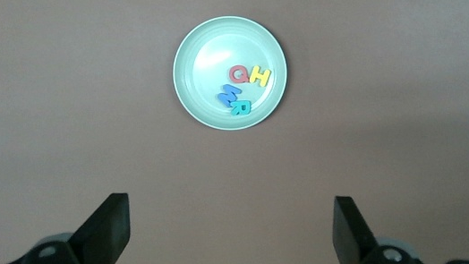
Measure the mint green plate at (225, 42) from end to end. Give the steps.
Real size ≈ 19.8 cm
Endpoints: (230, 16), (230, 129)
Apparent size = 129 - 16 = 113 px
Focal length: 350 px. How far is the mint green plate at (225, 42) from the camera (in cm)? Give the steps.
Depth = focal length · real size / apparent size = 350 · 19.8 / 113 = 61.3 cm
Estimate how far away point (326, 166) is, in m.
0.63
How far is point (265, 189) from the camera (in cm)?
64.1
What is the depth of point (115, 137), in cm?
64.9
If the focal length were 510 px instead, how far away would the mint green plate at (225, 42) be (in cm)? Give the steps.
Depth = focal length · real size / apparent size = 510 · 19.8 / 113 = 89.4 cm
